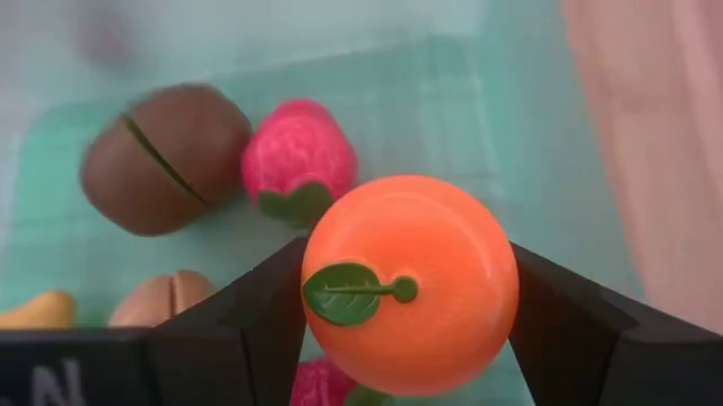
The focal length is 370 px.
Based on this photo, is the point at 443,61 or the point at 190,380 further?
the point at 443,61

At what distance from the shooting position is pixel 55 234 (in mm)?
180

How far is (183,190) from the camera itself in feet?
0.427

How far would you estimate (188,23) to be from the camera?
20.4cm

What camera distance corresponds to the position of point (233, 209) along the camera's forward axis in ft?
0.563

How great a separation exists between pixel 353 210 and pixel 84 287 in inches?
6.38

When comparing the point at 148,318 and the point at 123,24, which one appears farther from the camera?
the point at 123,24

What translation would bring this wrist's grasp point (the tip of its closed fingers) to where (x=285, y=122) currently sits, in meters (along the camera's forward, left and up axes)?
(0.018, 0.036, 0.046)

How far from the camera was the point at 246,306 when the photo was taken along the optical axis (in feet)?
0.219

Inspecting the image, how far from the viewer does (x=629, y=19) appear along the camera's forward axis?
0.172 metres

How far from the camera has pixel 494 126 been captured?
0.539ft

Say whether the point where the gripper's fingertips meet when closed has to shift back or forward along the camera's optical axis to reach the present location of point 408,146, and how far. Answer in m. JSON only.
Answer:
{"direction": "forward", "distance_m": 0.059}

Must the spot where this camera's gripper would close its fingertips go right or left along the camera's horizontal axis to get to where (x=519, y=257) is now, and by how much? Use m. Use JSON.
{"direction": "right", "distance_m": 0.028}

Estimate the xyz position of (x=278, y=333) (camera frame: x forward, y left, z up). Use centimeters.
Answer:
(7.6, 1.7, -2.7)

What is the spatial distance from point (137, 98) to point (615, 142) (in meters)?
0.235

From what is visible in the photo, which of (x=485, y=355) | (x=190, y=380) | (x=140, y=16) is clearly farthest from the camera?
(x=140, y=16)

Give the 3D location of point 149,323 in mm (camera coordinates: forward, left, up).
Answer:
(119, 68, -39)

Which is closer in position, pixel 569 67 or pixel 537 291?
pixel 537 291

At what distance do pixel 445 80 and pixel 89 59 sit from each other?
0.198 meters

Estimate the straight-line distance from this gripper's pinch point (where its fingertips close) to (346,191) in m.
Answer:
0.033

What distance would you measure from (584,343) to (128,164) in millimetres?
143

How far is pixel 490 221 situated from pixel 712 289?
12.9cm

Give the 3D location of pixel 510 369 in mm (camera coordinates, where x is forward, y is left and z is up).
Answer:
(140, -58, -64)

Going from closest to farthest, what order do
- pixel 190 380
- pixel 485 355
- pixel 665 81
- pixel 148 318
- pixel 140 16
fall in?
pixel 190 380 < pixel 485 355 < pixel 148 318 < pixel 665 81 < pixel 140 16

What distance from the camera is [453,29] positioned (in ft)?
0.589

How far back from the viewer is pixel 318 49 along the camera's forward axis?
0.616ft

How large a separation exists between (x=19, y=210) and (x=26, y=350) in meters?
0.207
